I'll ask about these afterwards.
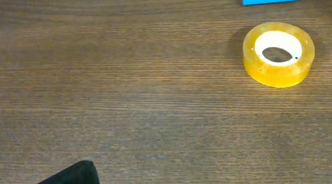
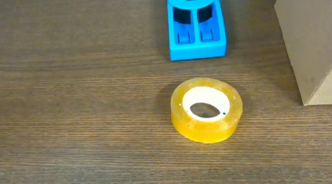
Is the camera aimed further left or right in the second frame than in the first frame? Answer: Right.
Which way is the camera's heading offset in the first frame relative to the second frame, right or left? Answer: Left.
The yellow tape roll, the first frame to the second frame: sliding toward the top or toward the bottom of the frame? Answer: Toward the bottom.
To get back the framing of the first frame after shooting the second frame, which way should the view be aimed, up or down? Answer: Down.
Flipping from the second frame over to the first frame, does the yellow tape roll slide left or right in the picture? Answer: Right.
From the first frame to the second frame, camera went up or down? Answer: Up.
